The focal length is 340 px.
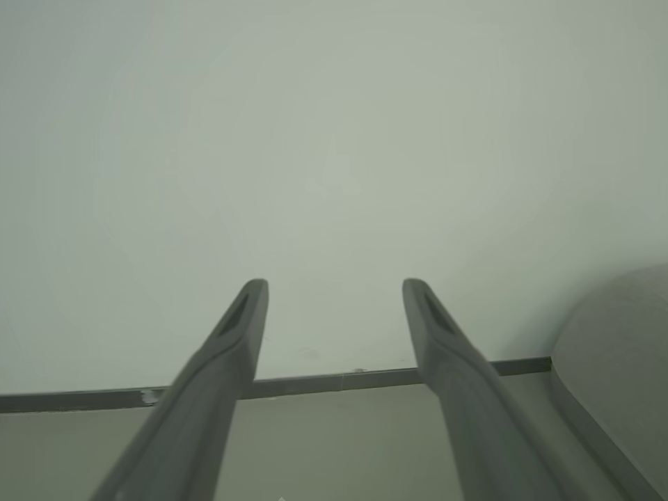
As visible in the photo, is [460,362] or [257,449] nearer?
[460,362]

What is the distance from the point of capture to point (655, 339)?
17.31 inches

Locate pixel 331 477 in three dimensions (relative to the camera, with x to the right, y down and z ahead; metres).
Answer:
(-0.003, 0.332, 0.471)

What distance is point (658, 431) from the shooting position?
41.2 cm

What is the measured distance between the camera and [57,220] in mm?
415

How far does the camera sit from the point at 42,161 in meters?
0.377

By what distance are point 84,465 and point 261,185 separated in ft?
1.548

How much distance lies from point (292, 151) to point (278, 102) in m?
0.054

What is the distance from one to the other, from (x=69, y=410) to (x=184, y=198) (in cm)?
43.2

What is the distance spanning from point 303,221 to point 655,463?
607 millimetres

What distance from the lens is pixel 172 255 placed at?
1.496 feet

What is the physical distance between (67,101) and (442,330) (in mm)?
431

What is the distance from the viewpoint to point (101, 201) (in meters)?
0.409

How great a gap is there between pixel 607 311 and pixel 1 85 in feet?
2.793

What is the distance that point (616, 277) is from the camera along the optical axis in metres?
0.557

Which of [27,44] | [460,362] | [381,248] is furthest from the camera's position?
[381,248]

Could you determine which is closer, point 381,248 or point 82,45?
point 82,45

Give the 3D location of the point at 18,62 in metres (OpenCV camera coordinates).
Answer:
(-0.305, -0.182, 0.322)

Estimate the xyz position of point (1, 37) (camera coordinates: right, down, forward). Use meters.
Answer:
(-0.311, -0.201, 0.308)

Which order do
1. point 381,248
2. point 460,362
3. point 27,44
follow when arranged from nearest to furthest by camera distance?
point 460,362 < point 27,44 < point 381,248

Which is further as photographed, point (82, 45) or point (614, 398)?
point (614, 398)

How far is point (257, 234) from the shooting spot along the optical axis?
0.453m

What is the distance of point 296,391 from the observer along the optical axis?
0.593 m
